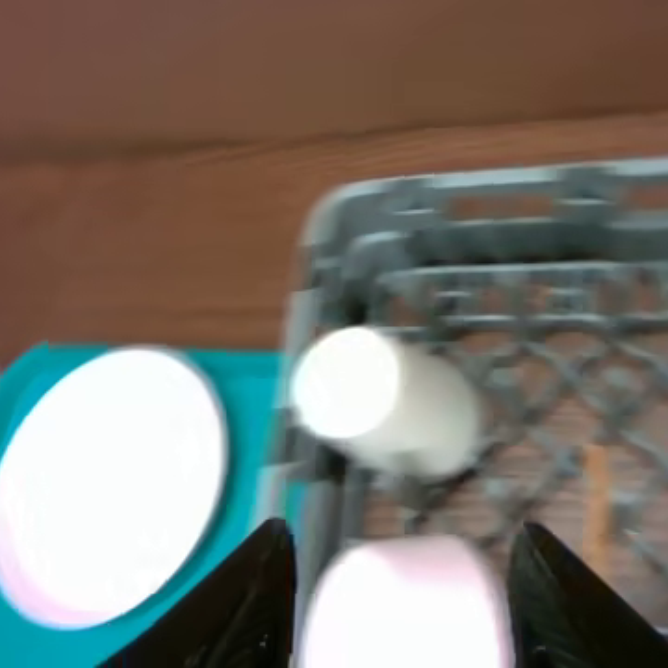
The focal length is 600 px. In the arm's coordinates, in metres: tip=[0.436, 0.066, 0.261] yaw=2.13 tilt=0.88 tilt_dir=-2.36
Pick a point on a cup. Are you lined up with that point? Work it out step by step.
Cup: at (386, 399)
Where the gripper would land if it went straight down: (526, 587)
Offset right in the picture ≈ -0.050 m
Offset up in the picture ≈ 0.078 m
Picture right, in the arm's axes = (cos(yaw), sin(yaw)) = (cos(2.13), sin(2.13)) = (-0.531, 0.848)
Picture up, in the arm's axes = (-sin(yaw), cos(yaw)) = (-0.848, -0.531)
Move = offset right · picture right + offset up · picture up = -0.050 · (-0.531, 0.848) + 0.078 · (-0.848, -0.531) = (-0.040, -0.084) m
Goal = tip + move = (0.436, 0.066) + (-0.040, -0.084) = (0.396, -0.018) m
Distance to move = √((-0.040)² + (-0.084)²) = 0.093 m
Lined up (within 0.02 m)? 0.093 ≥ 0.02, so no
